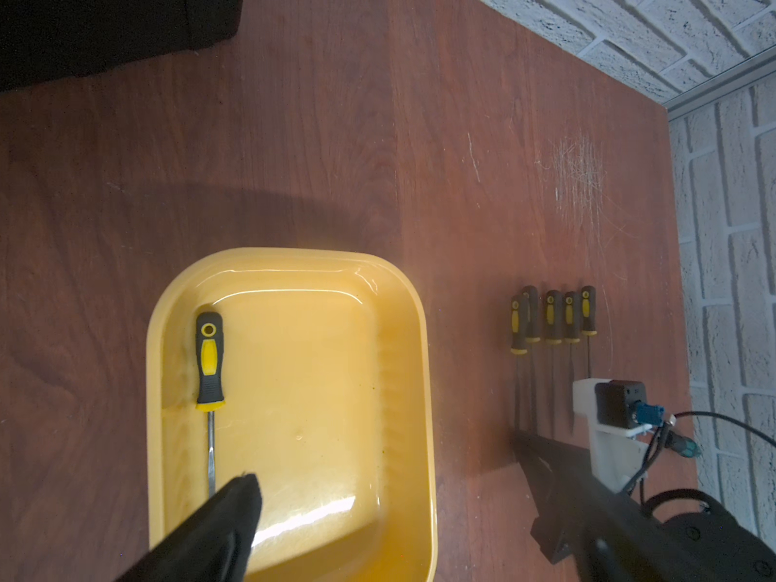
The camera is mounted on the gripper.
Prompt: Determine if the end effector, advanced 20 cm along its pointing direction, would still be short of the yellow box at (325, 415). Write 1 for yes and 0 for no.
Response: 0

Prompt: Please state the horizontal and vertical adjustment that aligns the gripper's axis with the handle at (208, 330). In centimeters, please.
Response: left 13.9 cm / down 3.0 cm

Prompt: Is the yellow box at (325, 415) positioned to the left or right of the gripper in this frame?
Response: left

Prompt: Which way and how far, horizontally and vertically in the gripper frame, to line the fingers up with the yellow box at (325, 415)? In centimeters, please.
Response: left 7.2 cm / down 11.1 cm

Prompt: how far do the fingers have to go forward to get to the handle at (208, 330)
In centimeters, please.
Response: about 12.8 cm

